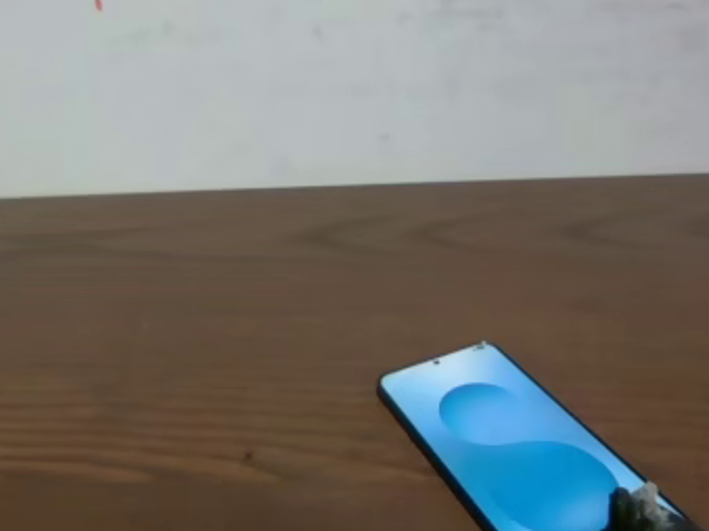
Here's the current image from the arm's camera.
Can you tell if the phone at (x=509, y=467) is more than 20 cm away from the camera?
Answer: yes
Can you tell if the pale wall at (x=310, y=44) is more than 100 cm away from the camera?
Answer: no
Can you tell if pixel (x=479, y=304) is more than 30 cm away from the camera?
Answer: yes
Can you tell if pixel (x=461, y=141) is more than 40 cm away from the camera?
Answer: yes
